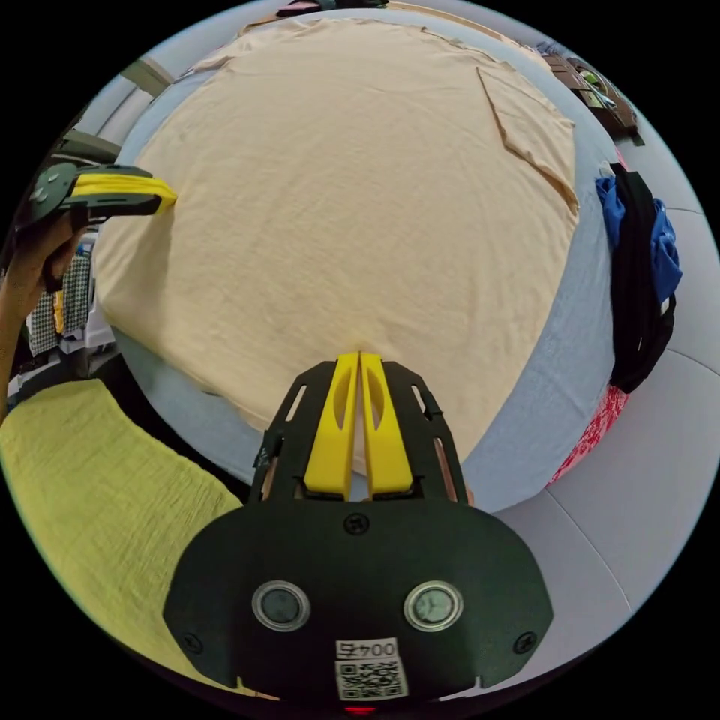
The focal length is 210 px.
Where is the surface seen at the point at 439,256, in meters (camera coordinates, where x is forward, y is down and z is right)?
(0.162, -0.095, 0.069)

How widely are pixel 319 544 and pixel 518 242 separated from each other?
0.892ft

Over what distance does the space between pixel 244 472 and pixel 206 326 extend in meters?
0.18

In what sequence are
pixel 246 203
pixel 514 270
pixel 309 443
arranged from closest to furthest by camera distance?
pixel 309 443
pixel 246 203
pixel 514 270

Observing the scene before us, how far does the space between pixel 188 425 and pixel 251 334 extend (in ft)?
0.50

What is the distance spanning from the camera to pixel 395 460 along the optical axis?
0.215 feet

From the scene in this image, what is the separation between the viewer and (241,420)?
0.642 feet

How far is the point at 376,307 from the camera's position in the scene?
6.78 inches

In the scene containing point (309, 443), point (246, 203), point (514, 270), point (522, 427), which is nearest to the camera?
point (309, 443)

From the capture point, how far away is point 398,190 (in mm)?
145

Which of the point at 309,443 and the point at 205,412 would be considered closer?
the point at 309,443

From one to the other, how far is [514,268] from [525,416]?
18.5 centimetres

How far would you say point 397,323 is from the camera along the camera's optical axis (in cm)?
17.7

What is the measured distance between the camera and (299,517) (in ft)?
0.15

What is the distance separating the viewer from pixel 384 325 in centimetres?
17.7

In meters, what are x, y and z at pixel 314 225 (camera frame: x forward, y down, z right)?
(0.150, -0.117, -0.040)

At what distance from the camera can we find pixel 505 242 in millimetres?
159

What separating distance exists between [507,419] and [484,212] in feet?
0.77

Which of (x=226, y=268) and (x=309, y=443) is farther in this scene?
(x=226, y=268)

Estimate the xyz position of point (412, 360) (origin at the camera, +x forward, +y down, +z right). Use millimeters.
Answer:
(186, -4, 46)

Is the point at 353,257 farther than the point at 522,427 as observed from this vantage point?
No

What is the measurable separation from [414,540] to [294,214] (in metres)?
0.21

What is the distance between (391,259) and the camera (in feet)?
0.53
